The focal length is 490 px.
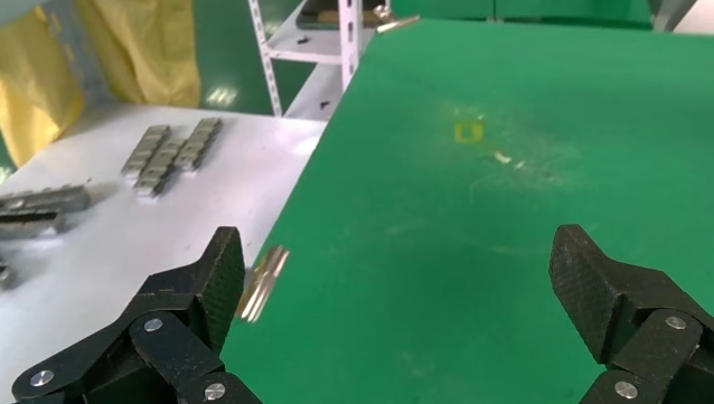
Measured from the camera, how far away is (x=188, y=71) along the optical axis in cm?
76.4

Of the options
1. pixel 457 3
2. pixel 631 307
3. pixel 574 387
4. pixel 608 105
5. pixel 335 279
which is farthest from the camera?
pixel 457 3

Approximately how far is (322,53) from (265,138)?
905 mm

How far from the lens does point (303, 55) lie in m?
1.501

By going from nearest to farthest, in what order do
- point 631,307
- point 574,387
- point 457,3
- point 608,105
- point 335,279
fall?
1. point 631,307
2. point 574,387
3. point 335,279
4. point 608,105
5. point 457,3

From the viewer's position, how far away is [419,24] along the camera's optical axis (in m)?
0.703

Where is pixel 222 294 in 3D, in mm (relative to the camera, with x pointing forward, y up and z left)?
(134, -26, 37)

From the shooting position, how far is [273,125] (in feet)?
2.298

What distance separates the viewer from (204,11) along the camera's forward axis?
2.569 metres

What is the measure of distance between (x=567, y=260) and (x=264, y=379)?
240mm

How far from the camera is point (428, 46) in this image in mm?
651

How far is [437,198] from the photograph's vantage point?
0.442 m

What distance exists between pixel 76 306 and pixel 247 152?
276 millimetres

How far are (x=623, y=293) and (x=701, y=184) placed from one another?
413 mm

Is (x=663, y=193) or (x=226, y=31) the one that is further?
(x=226, y=31)

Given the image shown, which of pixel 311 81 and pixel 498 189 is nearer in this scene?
pixel 498 189

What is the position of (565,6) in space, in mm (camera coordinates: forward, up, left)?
(1161, 469, -500)

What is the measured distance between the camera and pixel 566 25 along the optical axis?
3.881ft

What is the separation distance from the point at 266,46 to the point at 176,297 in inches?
59.56

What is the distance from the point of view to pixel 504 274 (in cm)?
37.9

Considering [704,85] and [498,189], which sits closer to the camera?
[498,189]

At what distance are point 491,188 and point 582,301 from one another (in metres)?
0.322

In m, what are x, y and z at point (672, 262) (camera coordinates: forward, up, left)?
(0.380, -0.048, -0.250)
